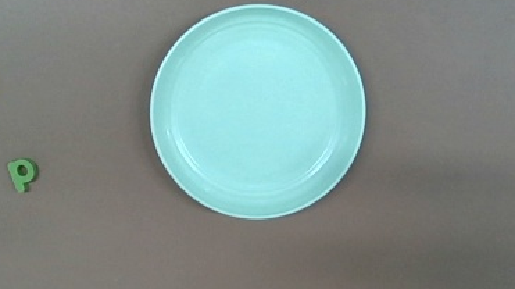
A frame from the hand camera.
Width-wise, the green plate seen at (257, 110) comes in at 19.9 cm.
The range from the camera to the green plate seen at (257, 110) is 51.5 cm.
